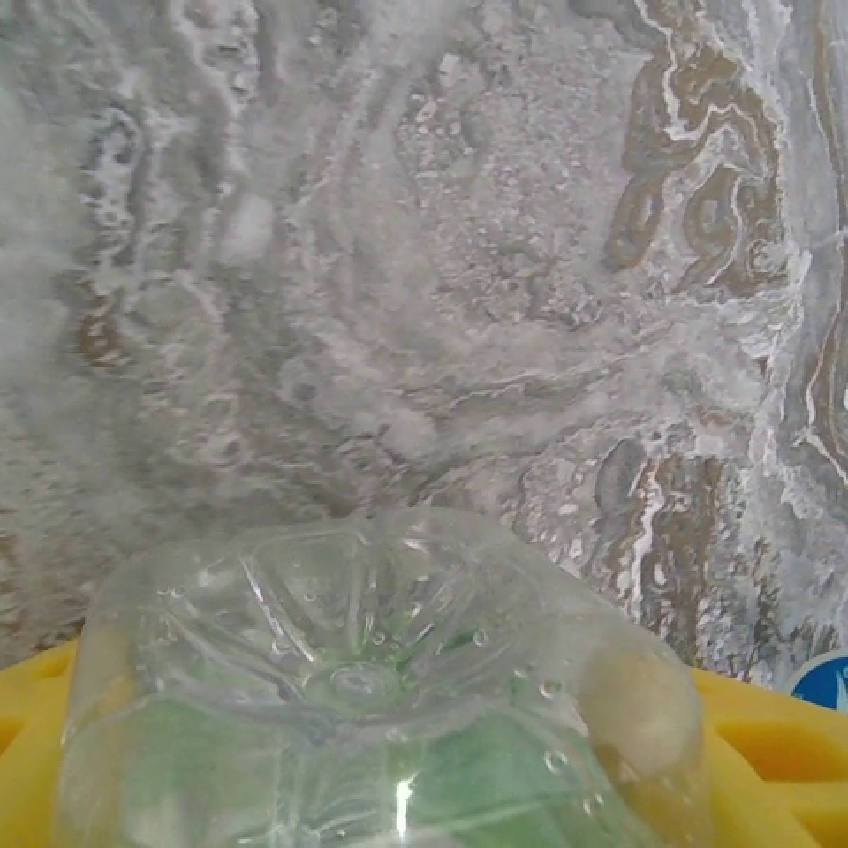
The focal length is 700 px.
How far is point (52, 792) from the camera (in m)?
0.064
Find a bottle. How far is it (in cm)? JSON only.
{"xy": [352, 716], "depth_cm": 6.6}
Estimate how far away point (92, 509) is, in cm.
9.4
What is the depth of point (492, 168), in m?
0.112
